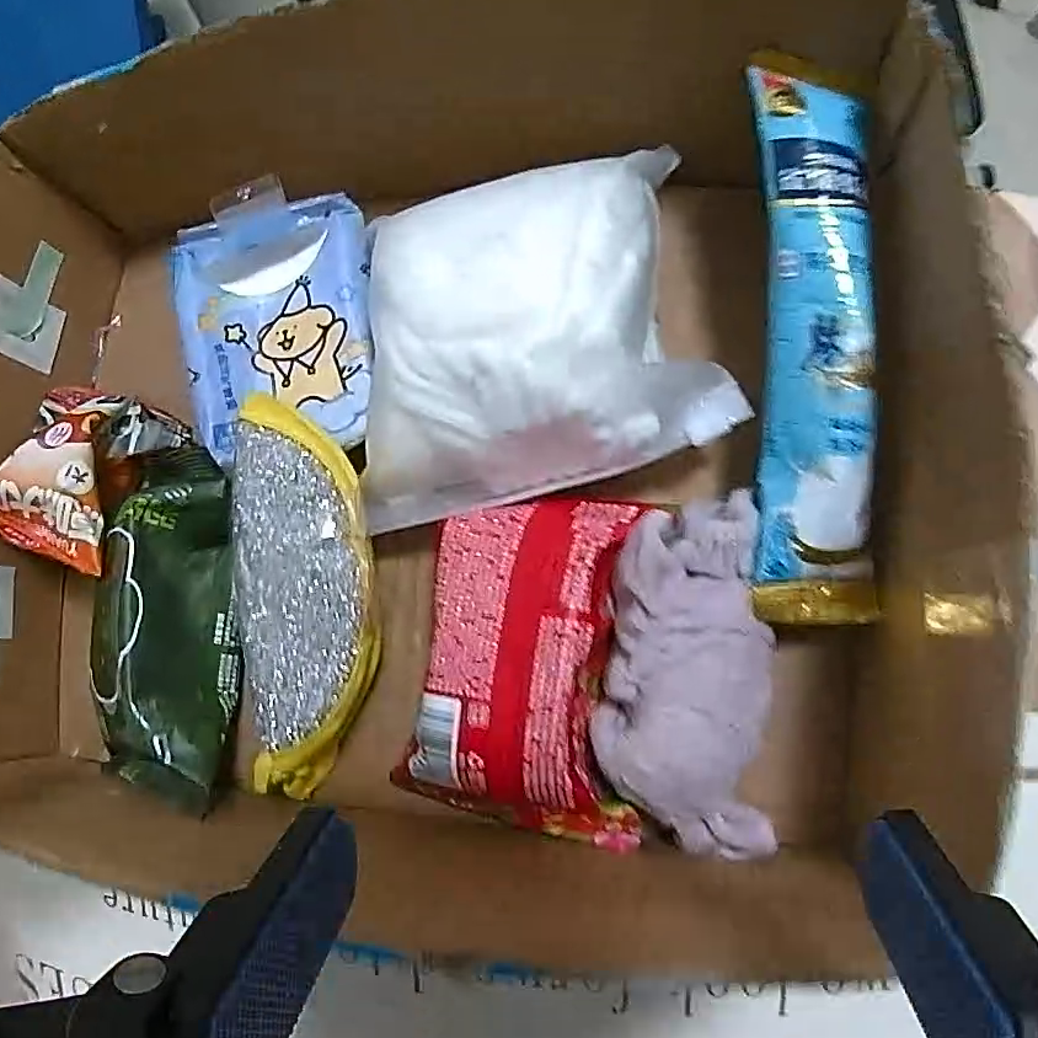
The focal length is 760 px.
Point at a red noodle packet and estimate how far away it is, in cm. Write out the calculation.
Location: (508, 667)
Edge pixels: (515, 826), (534, 503)
Apparent span = √((534 - 515)² + (826 - 503)²) = 324 px
Actual span ≈ 8.9 cm
Distance from the camera = focal length × actual span / apparent span = 760 × 8.9 / 324 = 20.9 cm
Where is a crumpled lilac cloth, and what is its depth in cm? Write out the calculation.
Location: (693, 667)
Edge pixels: (677, 514), (685, 851)
Apparent span = √((685 - 677)² + (851 - 514)²) = 337 px
Actual span ≈ 8.9 cm
Distance from the camera = focal length × actual span / apparent span = 760 × 8.9 / 337 = 20.1 cm
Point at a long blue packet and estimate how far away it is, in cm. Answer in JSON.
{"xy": [822, 359], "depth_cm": 17.3}
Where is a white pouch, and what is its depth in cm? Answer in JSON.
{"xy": [514, 335], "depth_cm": 18.0}
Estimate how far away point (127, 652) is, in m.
0.192
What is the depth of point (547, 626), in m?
0.193
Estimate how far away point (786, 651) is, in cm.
22.2
